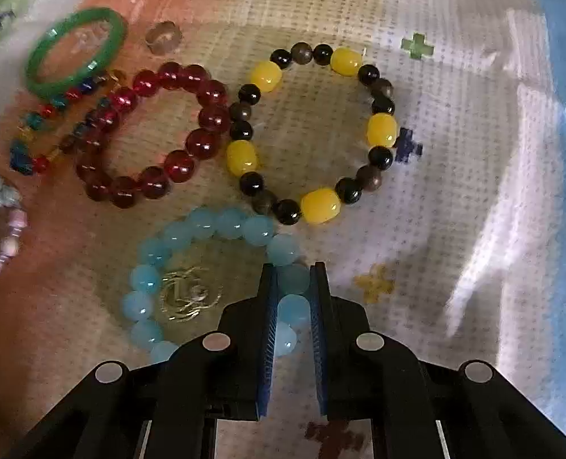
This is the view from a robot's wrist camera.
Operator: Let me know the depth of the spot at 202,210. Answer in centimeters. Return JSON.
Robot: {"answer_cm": 13.1}
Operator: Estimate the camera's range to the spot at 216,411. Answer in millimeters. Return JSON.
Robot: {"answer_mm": 66}
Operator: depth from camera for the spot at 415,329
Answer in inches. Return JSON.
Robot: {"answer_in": 4.5}
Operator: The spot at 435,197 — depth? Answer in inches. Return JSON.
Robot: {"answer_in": 4.9}
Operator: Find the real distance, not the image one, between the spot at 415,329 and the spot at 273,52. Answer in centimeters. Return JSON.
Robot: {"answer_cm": 13.0}
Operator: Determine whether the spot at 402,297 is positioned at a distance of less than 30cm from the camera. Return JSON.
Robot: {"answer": true}
